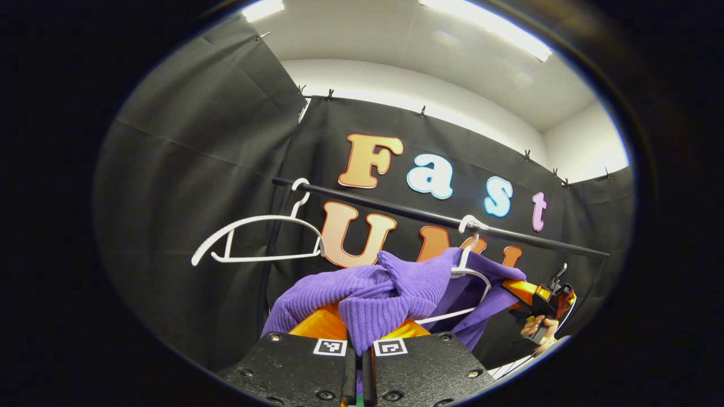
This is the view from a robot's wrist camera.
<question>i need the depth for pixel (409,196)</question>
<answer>776mm</answer>
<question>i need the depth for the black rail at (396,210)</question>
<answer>286mm</answer>
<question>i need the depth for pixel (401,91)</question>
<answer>1090mm</answer>
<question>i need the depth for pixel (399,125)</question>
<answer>858mm</answer>
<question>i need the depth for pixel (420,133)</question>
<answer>844mm</answer>
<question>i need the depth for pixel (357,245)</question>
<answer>740mm</answer>
